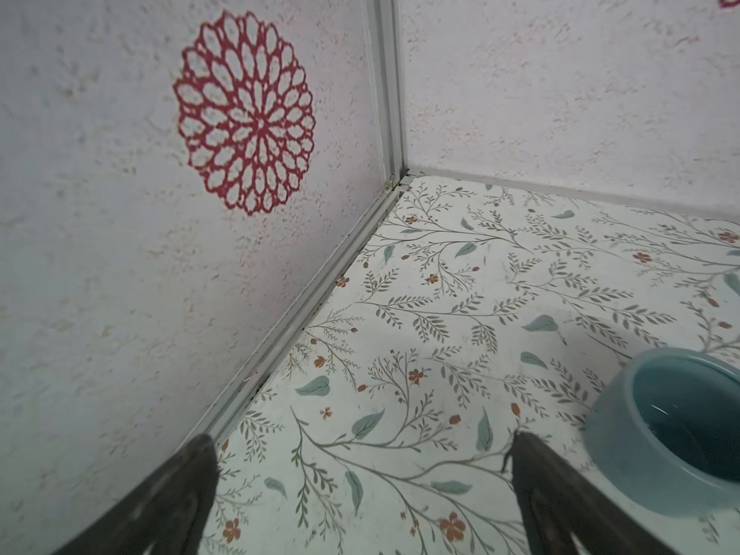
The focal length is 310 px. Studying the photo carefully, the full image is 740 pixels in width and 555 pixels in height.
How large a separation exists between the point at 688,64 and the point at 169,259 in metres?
0.543

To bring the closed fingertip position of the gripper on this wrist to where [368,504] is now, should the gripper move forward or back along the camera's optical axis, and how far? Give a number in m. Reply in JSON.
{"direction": "forward", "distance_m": 0.139}

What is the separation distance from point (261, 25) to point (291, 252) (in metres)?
0.225

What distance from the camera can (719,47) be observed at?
0.305m

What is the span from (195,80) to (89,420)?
0.901 ft

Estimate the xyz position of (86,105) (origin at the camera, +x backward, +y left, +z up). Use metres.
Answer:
(-0.201, 0.185, 0.106)

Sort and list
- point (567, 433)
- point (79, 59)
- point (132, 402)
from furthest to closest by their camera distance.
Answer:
point (132, 402) > point (567, 433) > point (79, 59)

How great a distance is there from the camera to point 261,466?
0.262 metres

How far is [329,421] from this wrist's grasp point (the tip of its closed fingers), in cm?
19.9

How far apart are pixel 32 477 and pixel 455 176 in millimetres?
562

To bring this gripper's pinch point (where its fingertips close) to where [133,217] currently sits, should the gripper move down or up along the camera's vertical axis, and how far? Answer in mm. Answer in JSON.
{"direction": "up", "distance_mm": 94}

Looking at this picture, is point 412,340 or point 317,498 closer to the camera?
point 317,498

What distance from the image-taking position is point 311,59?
0.353 metres

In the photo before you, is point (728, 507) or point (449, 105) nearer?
point (728, 507)

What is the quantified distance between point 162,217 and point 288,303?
19.6cm

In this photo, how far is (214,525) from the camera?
0.240 meters

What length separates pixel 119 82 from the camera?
8.36 inches

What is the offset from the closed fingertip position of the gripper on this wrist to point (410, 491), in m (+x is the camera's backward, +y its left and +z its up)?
(-0.140, -0.031, -0.100)

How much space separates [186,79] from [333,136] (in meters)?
0.201

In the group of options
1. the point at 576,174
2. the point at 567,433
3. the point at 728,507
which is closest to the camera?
the point at 728,507

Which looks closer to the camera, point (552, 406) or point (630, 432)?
point (630, 432)

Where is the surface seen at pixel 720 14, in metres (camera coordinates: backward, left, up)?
(-0.292, -0.328, 0.230)

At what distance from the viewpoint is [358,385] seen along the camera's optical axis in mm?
295

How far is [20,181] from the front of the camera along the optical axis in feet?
0.607

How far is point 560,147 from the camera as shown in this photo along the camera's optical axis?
0.426 metres

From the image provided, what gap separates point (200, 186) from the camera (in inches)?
11.05

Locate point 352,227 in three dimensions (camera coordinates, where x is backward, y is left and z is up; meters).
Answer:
(-0.520, 0.031, 0.078)
